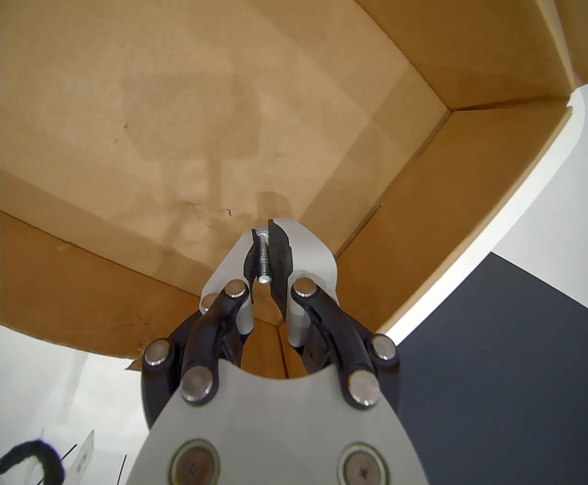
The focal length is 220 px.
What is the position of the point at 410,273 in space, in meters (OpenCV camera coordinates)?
(0.067, 0.020, 0.111)

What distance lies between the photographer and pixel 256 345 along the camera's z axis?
0.526ft

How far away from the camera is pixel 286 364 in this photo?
0.522 feet

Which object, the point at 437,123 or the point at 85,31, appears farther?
the point at 437,123

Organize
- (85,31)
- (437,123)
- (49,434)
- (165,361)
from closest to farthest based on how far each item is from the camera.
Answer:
(165,361) < (85,31) < (437,123) < (49,434)

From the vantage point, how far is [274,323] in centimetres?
18.7

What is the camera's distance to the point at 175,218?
5.50 inches

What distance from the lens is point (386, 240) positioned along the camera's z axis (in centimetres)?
13.4

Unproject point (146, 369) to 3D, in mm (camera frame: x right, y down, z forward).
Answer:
(-40, 40, 65)

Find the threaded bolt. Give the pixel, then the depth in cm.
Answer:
(262, 255), 12.5 cm

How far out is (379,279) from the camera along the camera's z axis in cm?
12.6

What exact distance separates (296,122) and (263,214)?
0.06 metres

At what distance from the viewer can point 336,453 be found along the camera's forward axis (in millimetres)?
46

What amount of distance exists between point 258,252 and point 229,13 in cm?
12.1

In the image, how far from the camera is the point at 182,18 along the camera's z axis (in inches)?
3.91

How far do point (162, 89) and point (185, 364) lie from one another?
12.7 cm

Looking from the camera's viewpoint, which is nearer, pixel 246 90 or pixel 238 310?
pixel 238 310

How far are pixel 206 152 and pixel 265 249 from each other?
65mm
